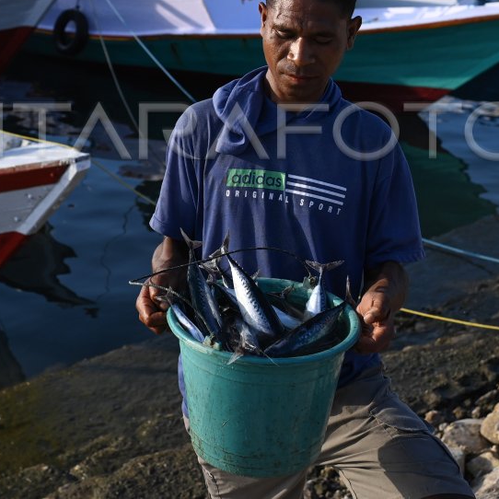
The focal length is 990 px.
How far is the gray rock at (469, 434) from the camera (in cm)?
469.9
